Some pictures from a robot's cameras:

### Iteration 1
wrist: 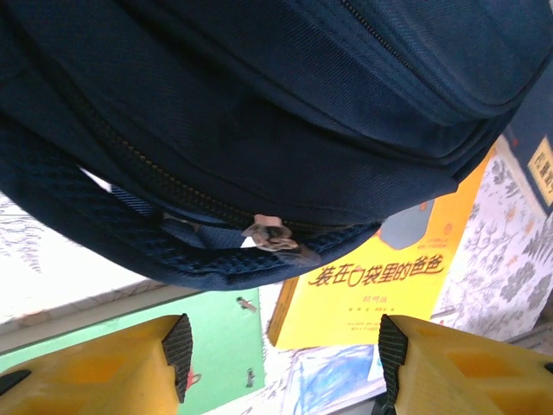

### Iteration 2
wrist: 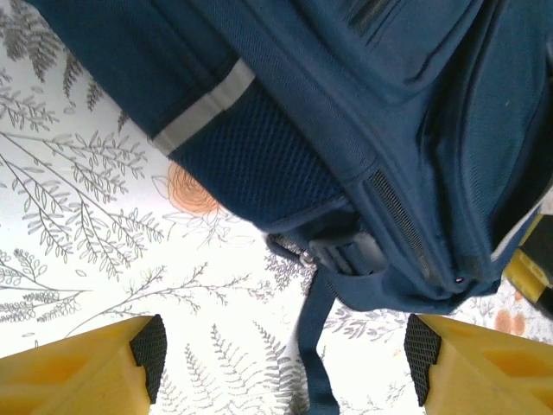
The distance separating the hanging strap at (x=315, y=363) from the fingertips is 177 millimetres.
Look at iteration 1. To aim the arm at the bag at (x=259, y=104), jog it 8 millimetres to the left and 54 millimetres up.
